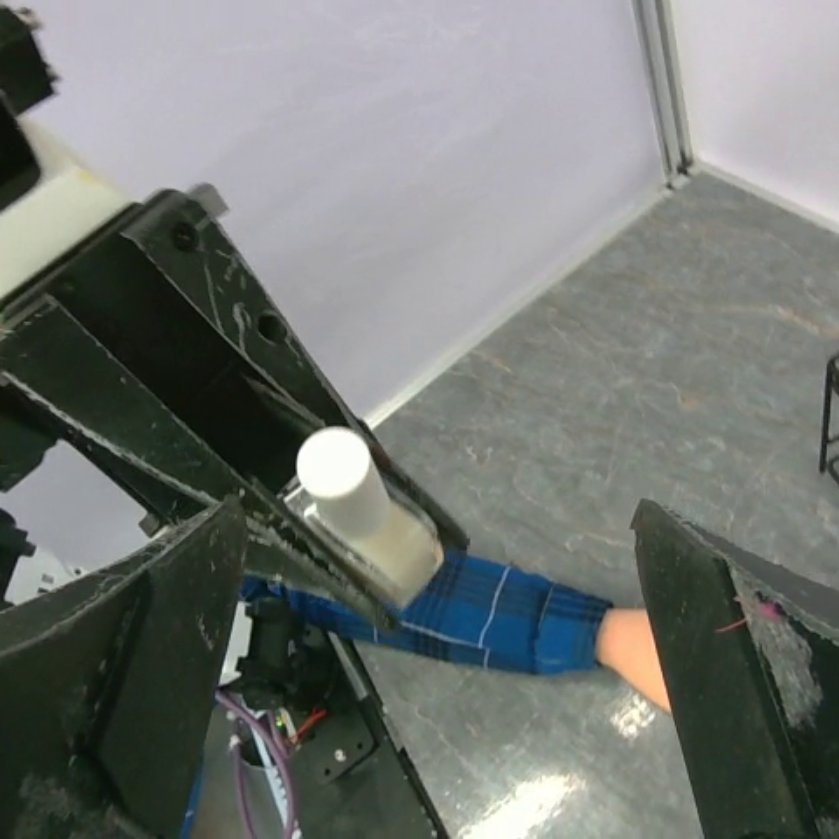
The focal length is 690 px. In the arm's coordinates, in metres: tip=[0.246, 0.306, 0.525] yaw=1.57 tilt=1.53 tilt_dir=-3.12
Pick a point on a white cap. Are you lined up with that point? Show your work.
White cap: at (338, 472)
Where the gripper would land if lowered straight down: (696, 822)
Gap right in the picture: about -0.016 m
Gap up in the picture: about 0.004 m
Picture right, in the arm's axes = (cos(yaw), sin(yaw)) = (cos(1.57), sin(1.57)) = (0.001, 1.000)
Picture up, in the arm's axes = (-sin(yaw), cos(yaw)) = (-1.000, 0.001)
Move = gap right * picture right + gap up * picture up = -0.016 * (0.001, 1.000) + 0.004 * (-1.000, 0.001) = (-0.004, -0.016) m
New position = tip + move = (0.246, 0.306) + (-0.004, -0.016) = (0.242, 0.290) m
Distance to move = sqrt((-0.004)^2 + (-0.016)^2) = 0.016 m
Lined up (within 0.02 m)? 0.016 < 0.02, so yes
